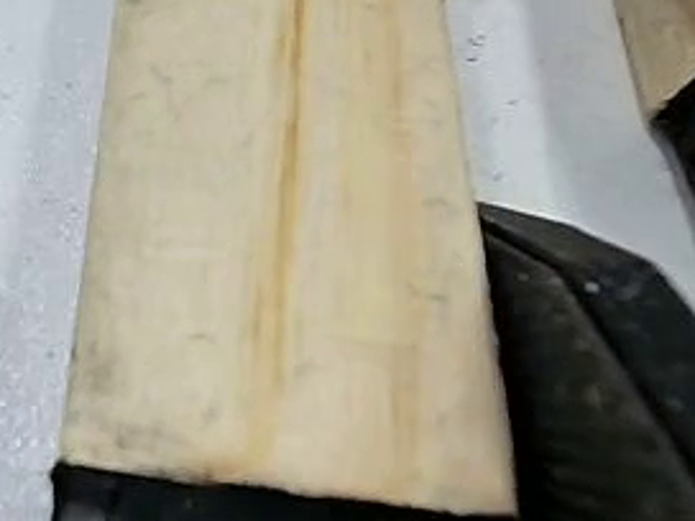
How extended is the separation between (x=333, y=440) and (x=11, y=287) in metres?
0.050

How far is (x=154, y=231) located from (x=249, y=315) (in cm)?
1.3

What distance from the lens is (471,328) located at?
7.7 centimetres

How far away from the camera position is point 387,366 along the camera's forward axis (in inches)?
2.88

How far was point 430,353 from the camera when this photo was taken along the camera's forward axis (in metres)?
0.075

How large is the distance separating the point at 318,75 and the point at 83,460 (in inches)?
1.79

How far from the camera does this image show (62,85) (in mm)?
106

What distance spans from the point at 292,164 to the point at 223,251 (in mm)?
12

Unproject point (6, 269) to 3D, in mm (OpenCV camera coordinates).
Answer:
(-44, 1, 95)

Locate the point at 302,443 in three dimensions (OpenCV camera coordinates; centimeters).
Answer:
(-0.4, 1.6, 6.9)

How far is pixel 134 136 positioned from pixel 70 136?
0.031 meters

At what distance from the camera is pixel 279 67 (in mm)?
82

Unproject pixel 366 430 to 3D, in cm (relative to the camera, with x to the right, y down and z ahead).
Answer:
(0.1, 1.5, 7.1)

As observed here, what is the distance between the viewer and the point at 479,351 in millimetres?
76

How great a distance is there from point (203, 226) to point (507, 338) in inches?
1.25

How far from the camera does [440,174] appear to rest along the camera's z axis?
8.1 cm

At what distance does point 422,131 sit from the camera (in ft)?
0.271

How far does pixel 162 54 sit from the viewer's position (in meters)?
0.081
